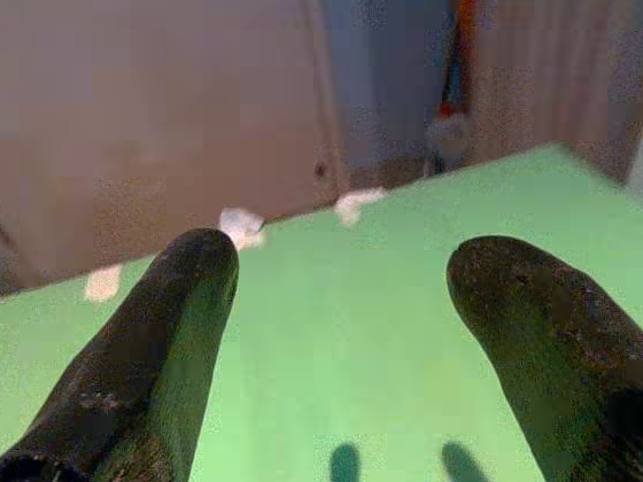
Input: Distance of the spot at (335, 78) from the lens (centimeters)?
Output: 110.2
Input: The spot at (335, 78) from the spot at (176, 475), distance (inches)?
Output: 44.1
